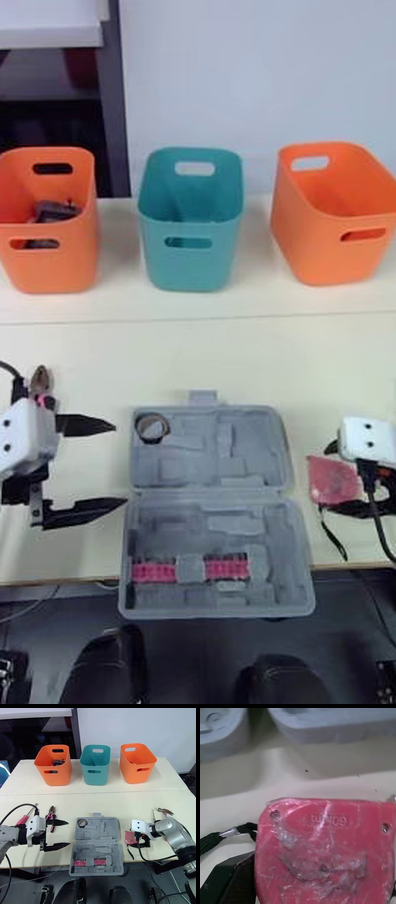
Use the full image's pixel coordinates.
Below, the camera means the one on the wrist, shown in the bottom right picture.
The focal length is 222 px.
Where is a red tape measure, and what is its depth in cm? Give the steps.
Location: (326, 864)
Edge pixels: (255, 868), (393, 868)
Size in the image = 393 - 255 = 138 px
Actual size ≈ 5.3 cm
Distance from the camera = focal length · actual size / size in the image = 222 · 5.3 / 138 = 8.5 cm
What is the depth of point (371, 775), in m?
0.110
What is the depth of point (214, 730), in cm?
8.6
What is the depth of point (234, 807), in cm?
10.7
